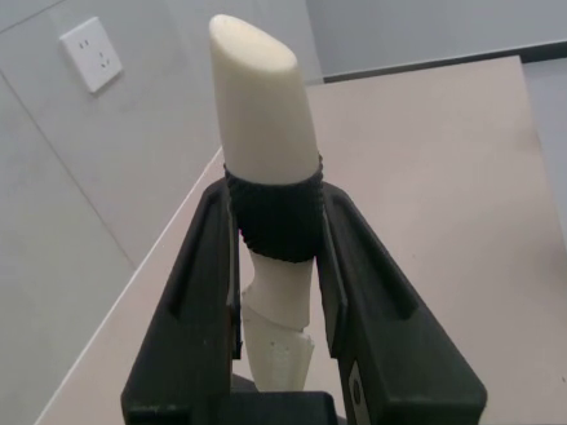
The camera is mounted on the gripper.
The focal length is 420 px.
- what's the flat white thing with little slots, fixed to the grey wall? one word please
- outlet
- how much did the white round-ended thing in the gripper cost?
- can't tell from the photo
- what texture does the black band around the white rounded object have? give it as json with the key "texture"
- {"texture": "ribbed"}
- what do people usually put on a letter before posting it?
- a stamp
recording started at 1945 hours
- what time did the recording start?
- 1945 hours
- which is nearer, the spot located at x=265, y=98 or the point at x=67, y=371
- The spot located at x=265, y=98
